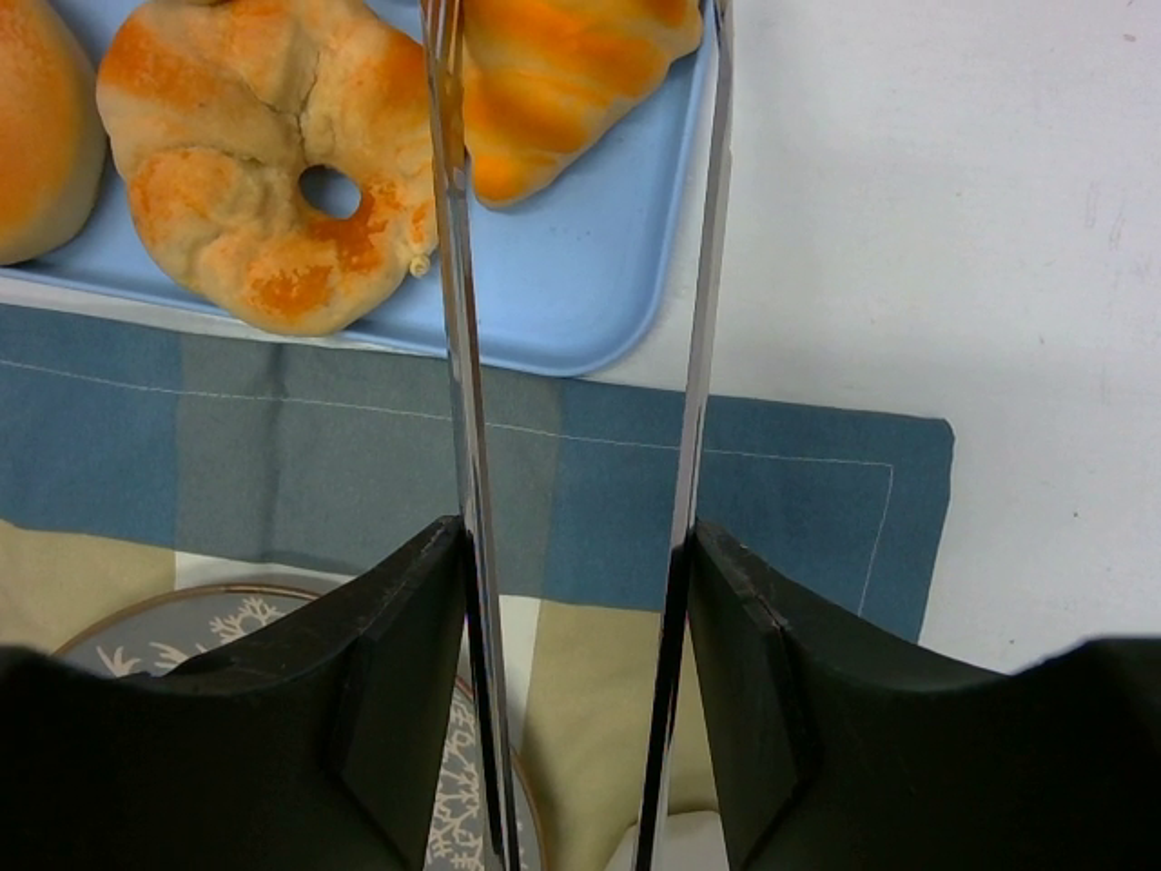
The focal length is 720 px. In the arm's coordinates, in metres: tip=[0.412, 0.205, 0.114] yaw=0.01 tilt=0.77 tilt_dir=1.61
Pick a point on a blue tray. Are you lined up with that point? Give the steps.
Blue tray: pixel (570, 264)
Where the gripper would land, going straight down: (589, 467)
Gap right in the image: about -0.006 m
Gap up in the image: about 0.071 m
Image right, in the arm's axes = (cos(yaw), sin(yaw)) = (cos(0.01), sin(0.01)) = (1.000, 0.010)
Image up, in the arm's axes = (-sin(yaw), cos(yaw)) = (-0.010, 1.000)
Move = gap right * image right + gap up * image up = -0.006 * (1.000, 0.010) + 0.071 * (-0.010, 1.000) = (-0.007, 0.071) m
Goal = tip + move = (0.412, 0.205) + (-0.007, 0.071) = (0.405, 0.276) m
Distance to move = sqrt((-0.007)^2 + 0.071^2) = 0.071 m
Lined up (within 0.02 m)? 0.071 >= 0.02, so no
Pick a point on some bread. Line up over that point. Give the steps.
Bread: pixel (49, 126)
Where the gripper would land, going straight down: (589, 467)
Gap right in the image: about -0.169 m
Gap up in the image: about 0.114 m
Image right, in the arm's axes = (cos(yaw), sin(yaw)) = (cos(0.01), sin(0.01)) = (1.000, 0.010)
Image up, in the arm's axes = (-sin(yaw), cos(yaw)) = (-0.010, 1.000)
Move = gap right * image right + gap up * image up = -0.169 * (1.000, 0.010) + 0.114 * (-0.010, 1.000) = (-0.170, 0.112) m
Goal = tip + move = (0.412, 0.205) + (-0.170, 0.112) = (0.242, 0.317) m
Distance to move = sqrt((-0.170)^2 + 0.112^2) = 0.204 m
Lined up before moving (within 0.02 m)? 0.204 >= 0.02, so no
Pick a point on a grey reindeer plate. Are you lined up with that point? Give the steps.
Grey reindeer plate: pixel (184, 625)
Where the gripper would land, going straight down: (589, 467)
Gap right in the image: about -0.146 m
Gap up in the image: about -0.055 m
Image right, in the arm's axes = (cos(yaw), sin(yaw)) = (cos(0.01), sin(0.01)) = (1.000, 0.010)
Image up, in the arm's axes = (-sin(yaw), cos(yaw)) = (-0.010, 1.000)
Move = gap right * image right + gap up * image up = -0.146 * (1.000, 0.010) + (-0.055) * (-0.010, 1.000) = (-0.145, -0.056) m
Goal = tip + move = (0.412, 0.205) + (-0.145, -0.056) = (0.267, 0.149) m
Distance to move = sqrt((-0.145)^2 + (-0.056)^2) = 0.155 m
Lined up (within 0.02 m)? 0.155 >= 0.02, so no
